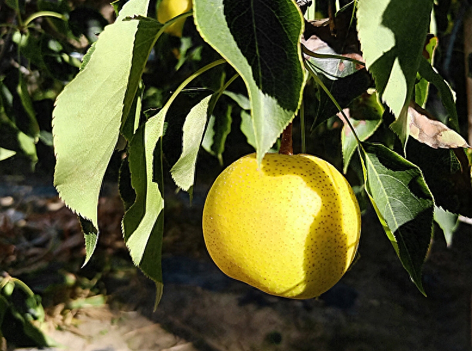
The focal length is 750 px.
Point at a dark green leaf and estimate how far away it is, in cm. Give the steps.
Position in the image: (400, 204)
Edges: (378, 144), (423, 292)
Apparent span = √((423 - 378)² + (292 - 144)²) = 155 px
True span ≈ 7.9 cm
Depth = focal length · true span / apparent span = 750 · 7.9 / 155 = 38.2 cm
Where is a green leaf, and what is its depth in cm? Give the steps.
Position in the image: (147, 199)
Edges: (151, 117), (156, 303)
Apparent span = √((156 - 151)² + (303 - 117)²) = 186 px
True span ≈ 9.3 cm
Depth = focal length · true span / apparent span = 750 · 9.3 / 186 = 37.5 cm
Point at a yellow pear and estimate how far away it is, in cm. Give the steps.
Position in the image: (283, 224)
Edges: (205, 203), (357, 243)
Apparent span = √((357 - 205)² + (243 - 203)²) = 157 px
True span ≈ 7.8 cm
Depth = focal length · true span / apparent span = 750 · 7.8 / 157 = 37.3 cm
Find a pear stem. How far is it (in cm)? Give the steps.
Position in the image: (286, 141)
Edges: (285, 154), (290, 122)
Apparent span = √((290 - 285)² + (154 - 122)²) = 32 px
True span ≈ 1.8 cm
Depth = focal length · true span / apparent span = 750 · 1.8 / 32 = 42.2 cm
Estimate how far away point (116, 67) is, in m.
0.330
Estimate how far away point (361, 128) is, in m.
0.470
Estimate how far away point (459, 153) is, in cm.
42.3
